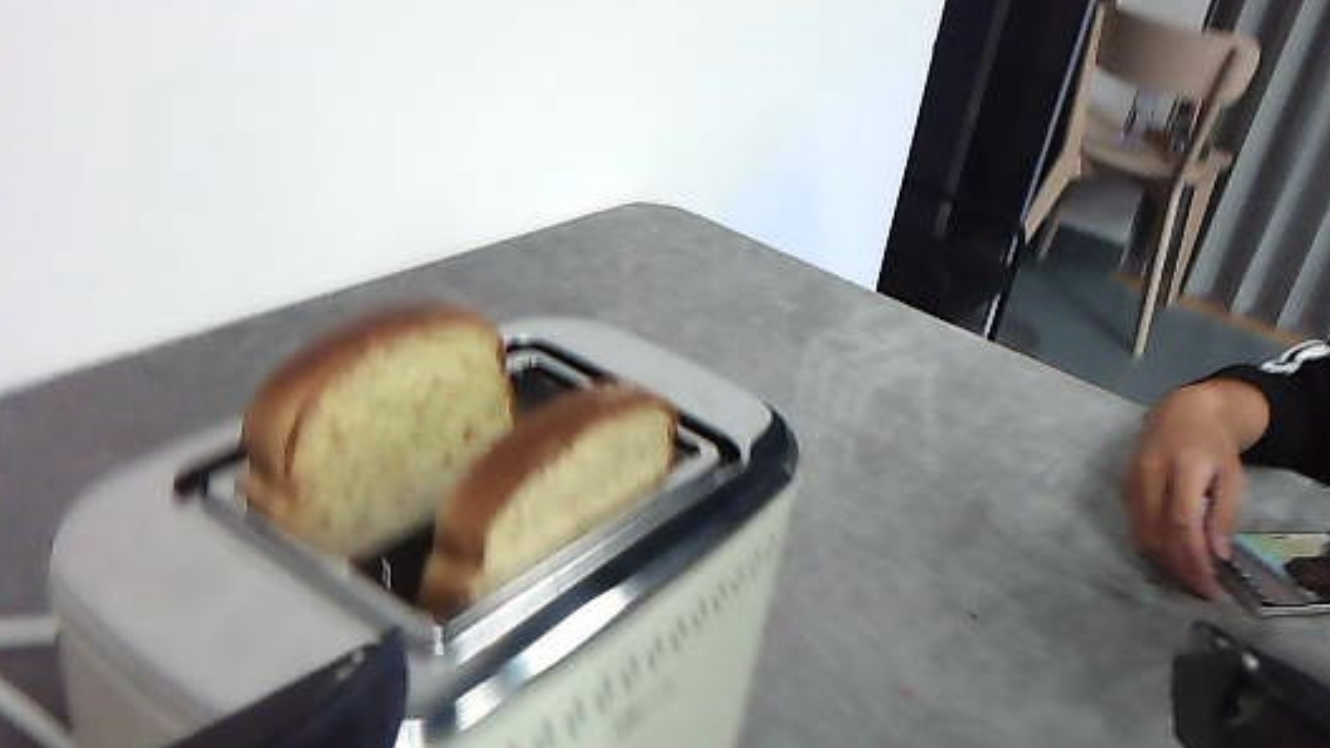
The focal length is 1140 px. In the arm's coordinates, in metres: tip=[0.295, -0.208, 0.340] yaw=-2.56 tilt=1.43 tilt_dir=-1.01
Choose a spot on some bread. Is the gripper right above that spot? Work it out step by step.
Bread: at (374, 426)
Spot straight below the gripper: below the picture
Offset right in the picture ≈ -0.127 m
Offset up in the picture ≈ 0.243 m
Picture right, in the arm's axes = (cos(yaw), sin(yaw)) = (cos(-2.56), sin(-2.56)) = (-0.836, -0.549)
Picture up, in the arm's axes = (-sin(yaw), cos(yaw)) = (0.549, -0.836)
Move = offset right · picture right + offset up · picture up = -0.127 · (-0.836, -0.549) + 0.243 · (0.549, -0.836) = (0.240, -0.133) m
New position = tip + move = (0.295, -0.208) + (0.240, -0.133) = (0.535, -0.341) m
Length of the move = √(0.240² + (-0.133)²) = 0.274 m
Lined up (within 0.02 m)? 0.274 ≥ 0.02, so no
